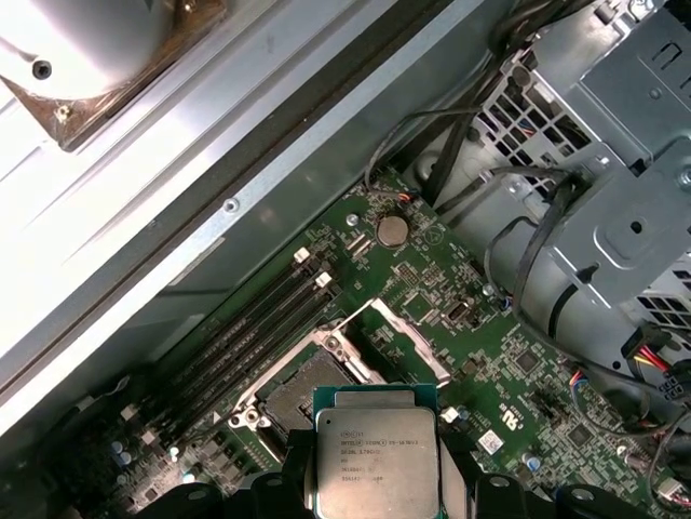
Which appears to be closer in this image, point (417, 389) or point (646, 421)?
point (417, 389)

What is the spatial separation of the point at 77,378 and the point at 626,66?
0.30 meters

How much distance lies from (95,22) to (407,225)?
0.24 metres

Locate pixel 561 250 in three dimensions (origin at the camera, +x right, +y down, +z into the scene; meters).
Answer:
(0.102, -0.007, 0.200)

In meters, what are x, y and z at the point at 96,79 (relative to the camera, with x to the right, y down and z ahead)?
(-0.168, -0.125, 0.285)

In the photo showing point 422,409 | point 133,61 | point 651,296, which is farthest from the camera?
point 133,61

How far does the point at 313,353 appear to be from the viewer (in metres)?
0.28

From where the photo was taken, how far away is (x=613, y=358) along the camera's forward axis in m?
0.29

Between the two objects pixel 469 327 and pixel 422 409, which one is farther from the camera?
pixel 469 327

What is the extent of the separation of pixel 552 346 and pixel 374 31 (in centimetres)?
22.2

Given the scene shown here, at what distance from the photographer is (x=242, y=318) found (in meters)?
0.28

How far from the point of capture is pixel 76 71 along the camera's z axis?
27.8cm

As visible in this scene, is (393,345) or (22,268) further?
(22,268)

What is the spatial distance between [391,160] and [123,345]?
202 mm

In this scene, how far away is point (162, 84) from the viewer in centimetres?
30.5

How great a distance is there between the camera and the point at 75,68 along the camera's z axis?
0.906 feet

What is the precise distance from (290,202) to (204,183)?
0.08 metres

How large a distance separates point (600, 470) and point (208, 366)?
0.27 m

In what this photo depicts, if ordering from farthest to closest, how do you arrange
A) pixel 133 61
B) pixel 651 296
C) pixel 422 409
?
pixel 133 61 → pixel 651 296 → pixel 422 409

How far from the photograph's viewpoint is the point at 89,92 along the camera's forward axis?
0.949ft

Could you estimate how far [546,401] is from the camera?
0.28 meters

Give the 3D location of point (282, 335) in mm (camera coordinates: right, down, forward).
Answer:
(-42, 46, 280)

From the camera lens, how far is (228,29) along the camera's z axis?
12.08 inches
